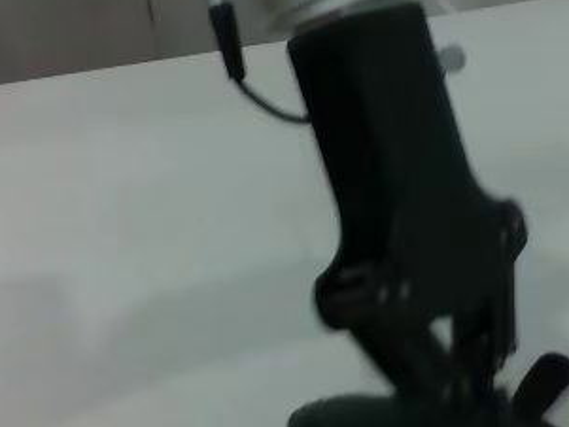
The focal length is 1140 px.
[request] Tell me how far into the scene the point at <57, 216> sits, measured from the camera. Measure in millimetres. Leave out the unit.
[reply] 593
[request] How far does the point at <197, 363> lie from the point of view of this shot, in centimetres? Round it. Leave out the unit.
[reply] 48
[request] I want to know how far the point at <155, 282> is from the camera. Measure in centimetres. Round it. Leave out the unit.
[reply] 54
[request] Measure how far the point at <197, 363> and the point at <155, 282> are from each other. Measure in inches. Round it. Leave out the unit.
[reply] 3
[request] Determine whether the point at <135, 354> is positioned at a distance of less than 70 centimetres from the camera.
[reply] yes
